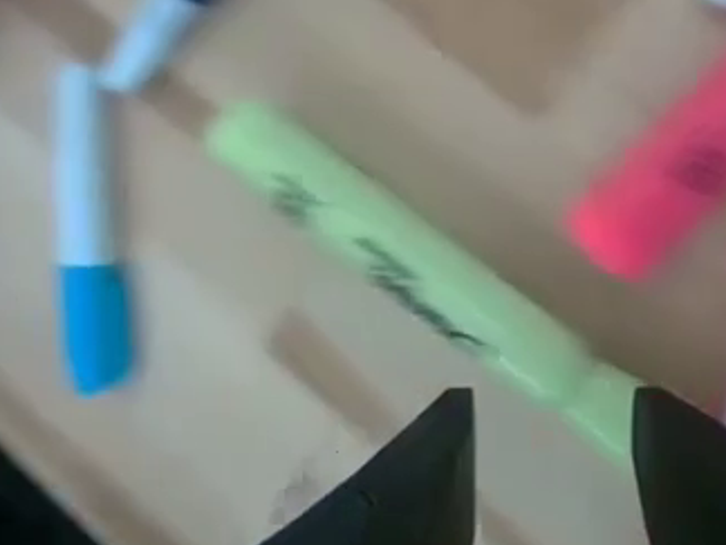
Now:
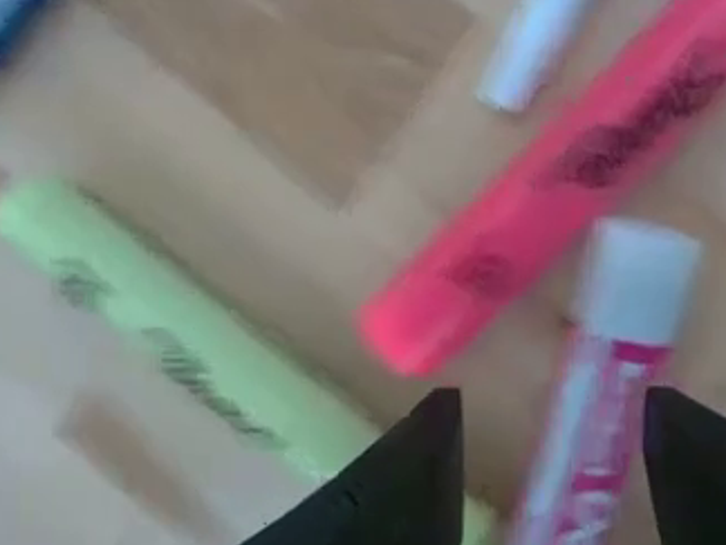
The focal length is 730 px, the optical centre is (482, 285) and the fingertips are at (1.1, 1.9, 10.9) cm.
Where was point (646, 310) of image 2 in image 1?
out of view
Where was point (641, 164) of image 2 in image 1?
out of view
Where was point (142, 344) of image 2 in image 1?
[353, 252]
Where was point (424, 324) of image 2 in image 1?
[637, 221]
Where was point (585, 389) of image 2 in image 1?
out of view
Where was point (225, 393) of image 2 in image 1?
[431, 300]
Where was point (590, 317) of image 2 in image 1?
out of view
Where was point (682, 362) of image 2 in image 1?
out of view
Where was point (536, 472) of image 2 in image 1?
out of view
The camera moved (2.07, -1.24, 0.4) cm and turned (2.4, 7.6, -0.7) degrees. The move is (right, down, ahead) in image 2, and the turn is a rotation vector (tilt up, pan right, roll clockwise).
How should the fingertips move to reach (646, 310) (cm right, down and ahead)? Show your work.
Same point in image 1: out of view, so can't triangulate
Estimated depth ~ 11.9 cm
Right of the camera = (x - centre x) * depth / focal length = (646 - 482) * 11.9 / 730 = 2.7 cm
Down from the camera = (y - centre y) * depth / focal length = (310 - 285) * 11.9 / 730 = 0.4 cm
From the fingertips = (right, down, depth) - fingertips = (2.7, 0.4, 11.9) - (1.1, 1.9, 10.9) = (1.6, -1.5, 1.0) cm
Between the fingers? maybe
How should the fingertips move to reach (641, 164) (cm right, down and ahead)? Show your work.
Same point in image 1: out of view, so can't triangulate
Estimated depth ~ 11.9 cm
Right of the camera = (x - centre x) * depth / focal length = (641 - 482) * 11.9 / 730 = 2.6 cm
Down from the camera = (y - centre y) * depth / focal length = (164 - 285) * 11.9 / 730 = -2.0 cm
From the fingertips = (right, down, depth) - fingertips = (2.6, -2.0, 11.9) - (1.1, 1.9, 10.9) = (1.5, -3.9, 1.0) cm
Between the fingers? no
